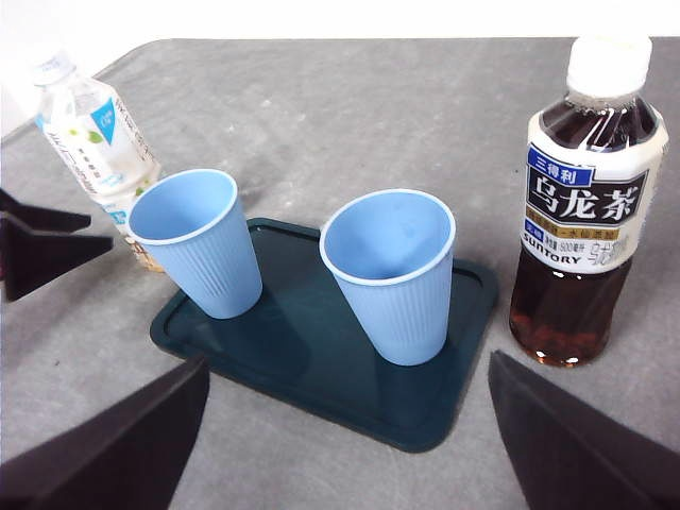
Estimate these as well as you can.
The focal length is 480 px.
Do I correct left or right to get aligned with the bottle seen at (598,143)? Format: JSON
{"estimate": "right"}
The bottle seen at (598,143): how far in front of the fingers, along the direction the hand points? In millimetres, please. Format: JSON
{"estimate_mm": 109}
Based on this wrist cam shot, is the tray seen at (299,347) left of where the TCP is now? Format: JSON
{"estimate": true}
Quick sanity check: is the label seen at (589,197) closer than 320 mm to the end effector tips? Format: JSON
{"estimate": true}
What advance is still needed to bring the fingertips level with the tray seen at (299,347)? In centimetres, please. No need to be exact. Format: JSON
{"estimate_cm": 21}
